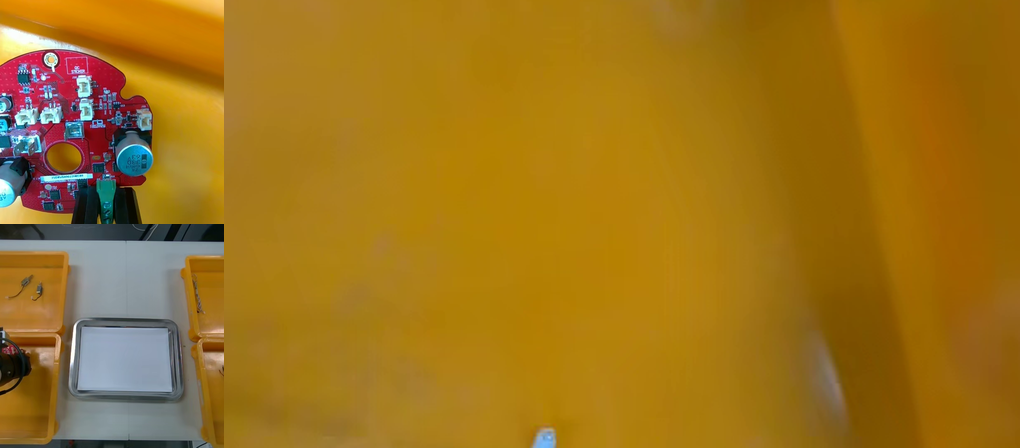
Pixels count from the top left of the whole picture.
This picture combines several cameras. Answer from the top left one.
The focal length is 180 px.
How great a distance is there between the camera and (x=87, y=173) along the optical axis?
111mm

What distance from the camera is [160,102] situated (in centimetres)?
11.5

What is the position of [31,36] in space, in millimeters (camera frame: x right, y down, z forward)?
(-47, -44, 103)

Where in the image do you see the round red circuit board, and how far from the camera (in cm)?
(70,116), 10.0 cm

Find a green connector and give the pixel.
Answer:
(106, 202)

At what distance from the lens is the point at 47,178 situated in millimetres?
110

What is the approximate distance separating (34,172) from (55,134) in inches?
1.12

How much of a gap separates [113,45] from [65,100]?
42 millimetres

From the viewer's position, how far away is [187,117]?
0.386ft

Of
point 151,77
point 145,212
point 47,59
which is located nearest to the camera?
point 47,59

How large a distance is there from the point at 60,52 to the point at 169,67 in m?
0.06

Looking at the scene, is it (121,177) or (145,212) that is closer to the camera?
(121,177)

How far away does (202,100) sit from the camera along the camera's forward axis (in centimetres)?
11.5

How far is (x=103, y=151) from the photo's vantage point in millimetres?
107

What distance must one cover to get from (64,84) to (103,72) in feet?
0.07

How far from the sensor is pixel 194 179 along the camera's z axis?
5.06 inches

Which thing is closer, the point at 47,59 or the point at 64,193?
the point at 47,59

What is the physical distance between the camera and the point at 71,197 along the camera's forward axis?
116 millimetres

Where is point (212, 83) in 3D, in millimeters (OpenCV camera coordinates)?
(62, -17, 113)
